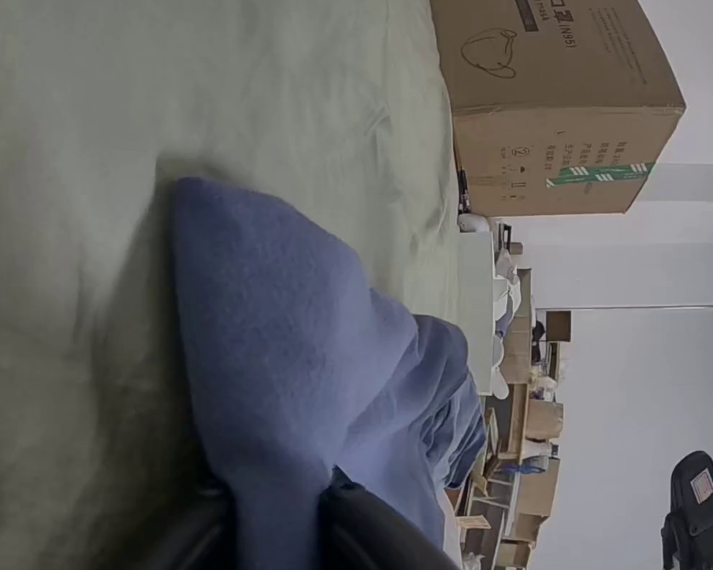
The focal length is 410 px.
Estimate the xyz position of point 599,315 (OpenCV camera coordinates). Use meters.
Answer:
(1.855, 0.223, 2.787)

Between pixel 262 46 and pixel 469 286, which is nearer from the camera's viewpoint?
pixel 262 46

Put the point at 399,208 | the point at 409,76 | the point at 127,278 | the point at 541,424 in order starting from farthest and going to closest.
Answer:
1. the point at 541,424
2. the point at 409,76
3. the point at 399,208
4. the point at 127,278

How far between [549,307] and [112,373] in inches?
123.20

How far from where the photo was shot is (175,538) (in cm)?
6.1

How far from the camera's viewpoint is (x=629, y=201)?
0.990 meters

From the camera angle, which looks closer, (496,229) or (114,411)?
(114,411)

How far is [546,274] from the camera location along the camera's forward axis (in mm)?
2852

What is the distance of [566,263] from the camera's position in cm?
282.5

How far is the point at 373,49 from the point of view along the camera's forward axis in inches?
9.88

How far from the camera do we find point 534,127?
0.740 meters

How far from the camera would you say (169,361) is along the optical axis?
82 millimetres

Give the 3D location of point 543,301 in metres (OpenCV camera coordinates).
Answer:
(1.383, 0.116, 2.842)

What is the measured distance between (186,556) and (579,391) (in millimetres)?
3251

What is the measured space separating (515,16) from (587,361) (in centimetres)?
269.1

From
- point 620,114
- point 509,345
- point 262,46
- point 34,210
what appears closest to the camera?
point 34,210

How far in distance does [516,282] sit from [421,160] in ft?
2.926

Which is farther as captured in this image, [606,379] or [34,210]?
[606,379]

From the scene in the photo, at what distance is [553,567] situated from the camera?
2460 millimetres

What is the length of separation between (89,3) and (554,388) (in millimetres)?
3218

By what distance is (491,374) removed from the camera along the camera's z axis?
2.132 feet

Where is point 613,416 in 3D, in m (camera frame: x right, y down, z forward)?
(1.954, 0.950, 2.602)
